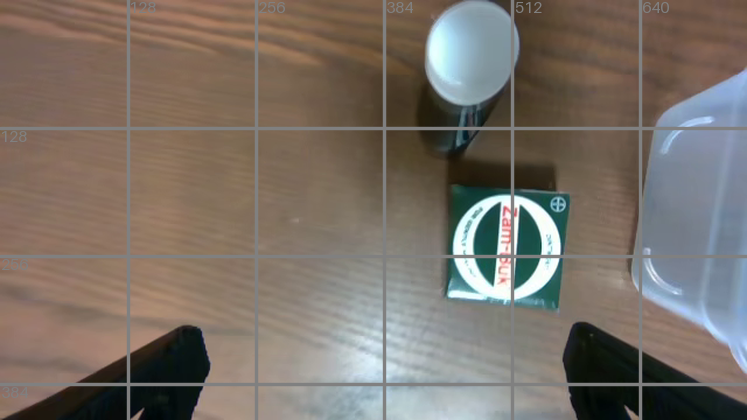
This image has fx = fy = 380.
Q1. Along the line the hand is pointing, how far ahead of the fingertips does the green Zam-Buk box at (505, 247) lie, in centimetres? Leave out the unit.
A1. 10.1

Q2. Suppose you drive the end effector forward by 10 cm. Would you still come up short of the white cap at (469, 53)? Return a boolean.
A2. false

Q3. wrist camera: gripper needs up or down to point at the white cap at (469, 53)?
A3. up

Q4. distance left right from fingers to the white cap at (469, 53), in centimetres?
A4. right by 3.1

